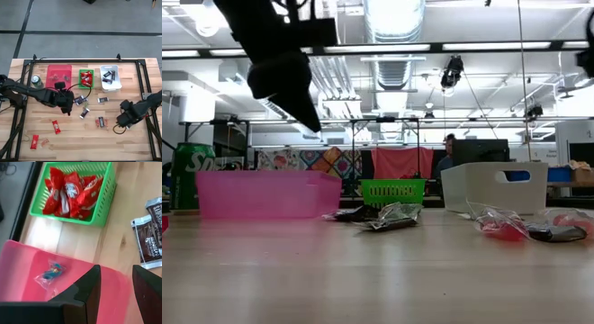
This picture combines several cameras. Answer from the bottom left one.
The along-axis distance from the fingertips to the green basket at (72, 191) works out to 7.2 inches.
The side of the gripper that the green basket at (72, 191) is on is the left.
